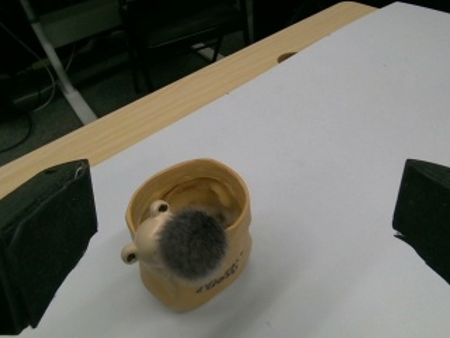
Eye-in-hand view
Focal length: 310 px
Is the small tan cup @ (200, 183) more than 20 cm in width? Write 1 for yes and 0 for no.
0
